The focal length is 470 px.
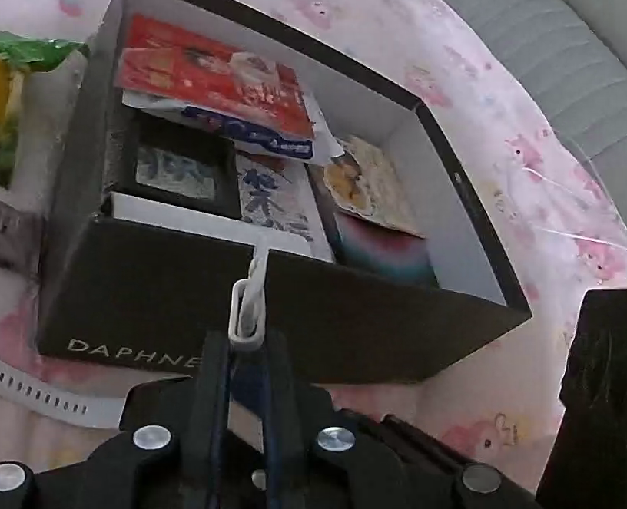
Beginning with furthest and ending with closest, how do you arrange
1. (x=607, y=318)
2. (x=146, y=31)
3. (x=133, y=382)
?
(x=146, y=31), (x=133, y=382), (x=607, y=318)

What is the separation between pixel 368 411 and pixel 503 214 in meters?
0.308

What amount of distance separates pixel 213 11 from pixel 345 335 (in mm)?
243

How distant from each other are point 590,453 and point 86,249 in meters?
0.164

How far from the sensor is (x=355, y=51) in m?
0.575

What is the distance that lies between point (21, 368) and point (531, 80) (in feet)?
2.837

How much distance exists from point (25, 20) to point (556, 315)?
57.0 centimetres

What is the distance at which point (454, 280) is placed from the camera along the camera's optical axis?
37.2 centimetres

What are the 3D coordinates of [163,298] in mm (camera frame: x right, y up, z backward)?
(-60, -18, -182)

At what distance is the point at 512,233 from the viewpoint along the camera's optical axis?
0.504 metres

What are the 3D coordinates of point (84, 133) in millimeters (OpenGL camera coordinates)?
(-104, 55, -193)

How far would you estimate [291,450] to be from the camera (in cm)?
8.2

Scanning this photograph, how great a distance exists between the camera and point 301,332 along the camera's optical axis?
236mm

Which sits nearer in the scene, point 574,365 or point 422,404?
point 574,365

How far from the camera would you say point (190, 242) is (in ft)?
0.517

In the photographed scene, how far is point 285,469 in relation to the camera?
7.8 cm

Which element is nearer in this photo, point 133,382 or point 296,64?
point 133,382

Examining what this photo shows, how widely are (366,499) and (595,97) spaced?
0.850 meters

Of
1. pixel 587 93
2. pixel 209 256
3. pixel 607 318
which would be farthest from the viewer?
pixel 587 93

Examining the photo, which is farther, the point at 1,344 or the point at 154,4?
the point at 154,4

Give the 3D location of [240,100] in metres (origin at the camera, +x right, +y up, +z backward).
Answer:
(-0.046, 0.101, -0.296)

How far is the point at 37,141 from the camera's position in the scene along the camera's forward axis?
0.806 feet

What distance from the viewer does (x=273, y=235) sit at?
0.713 feet
